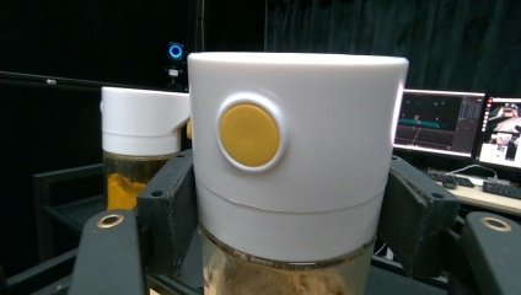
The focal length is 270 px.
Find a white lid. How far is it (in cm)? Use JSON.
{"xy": [145, 114], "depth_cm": 17.3}
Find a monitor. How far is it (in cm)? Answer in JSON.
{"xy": [439, 116], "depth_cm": 145.4}
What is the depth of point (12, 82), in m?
0.77
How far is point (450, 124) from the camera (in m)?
1.43
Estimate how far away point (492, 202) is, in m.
1.03
